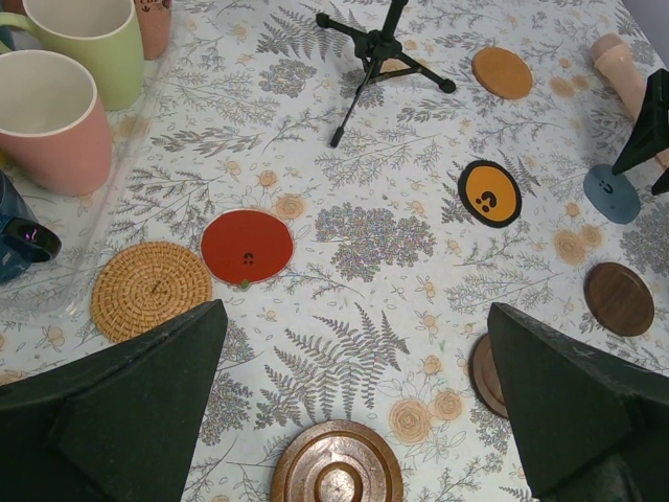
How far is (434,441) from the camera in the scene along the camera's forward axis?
1.308 ft

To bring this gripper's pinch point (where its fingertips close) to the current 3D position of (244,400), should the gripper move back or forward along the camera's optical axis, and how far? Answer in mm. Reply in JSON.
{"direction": "forward", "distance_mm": 235}

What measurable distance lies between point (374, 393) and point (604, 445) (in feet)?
1.130

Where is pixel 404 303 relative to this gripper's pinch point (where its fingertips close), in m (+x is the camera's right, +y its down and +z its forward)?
(0.063, 0.033, 0.300)

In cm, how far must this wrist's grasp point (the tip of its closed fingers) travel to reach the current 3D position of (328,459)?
27.1

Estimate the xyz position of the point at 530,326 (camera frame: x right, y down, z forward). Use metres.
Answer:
(0.050, 0.020, 0.112)

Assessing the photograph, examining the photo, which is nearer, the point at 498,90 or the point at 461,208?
the point at 461,208

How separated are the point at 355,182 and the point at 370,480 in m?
0.295

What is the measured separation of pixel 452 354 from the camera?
1.433 feet

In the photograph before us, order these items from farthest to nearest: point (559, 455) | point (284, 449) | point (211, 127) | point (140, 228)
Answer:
point (211, 127) > point (140, 228) > point (284, 449) > point (559, 455)

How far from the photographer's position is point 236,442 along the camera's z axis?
0.369m

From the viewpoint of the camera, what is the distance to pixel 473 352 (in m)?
0.440

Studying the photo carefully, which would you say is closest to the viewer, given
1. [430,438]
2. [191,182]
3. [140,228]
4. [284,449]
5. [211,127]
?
[284,449]

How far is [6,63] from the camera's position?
0.352 m

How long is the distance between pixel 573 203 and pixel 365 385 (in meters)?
0.358

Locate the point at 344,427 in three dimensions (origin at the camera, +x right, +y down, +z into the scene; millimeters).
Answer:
(9, 150, 380)

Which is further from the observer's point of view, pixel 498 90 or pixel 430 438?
pixel 498 90

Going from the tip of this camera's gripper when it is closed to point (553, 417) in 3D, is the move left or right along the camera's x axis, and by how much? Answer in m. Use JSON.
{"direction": "right", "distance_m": 0.042}

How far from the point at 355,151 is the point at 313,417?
29.0 centimetres

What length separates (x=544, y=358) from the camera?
0.333 feet

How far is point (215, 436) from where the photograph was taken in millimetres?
369

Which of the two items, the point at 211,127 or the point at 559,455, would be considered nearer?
the point at 559,455

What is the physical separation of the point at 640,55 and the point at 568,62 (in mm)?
161

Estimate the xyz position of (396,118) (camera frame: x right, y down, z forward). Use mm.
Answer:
(76, -161, 545)

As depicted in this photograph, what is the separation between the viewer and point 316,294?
0.435 metres

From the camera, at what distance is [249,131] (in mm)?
495
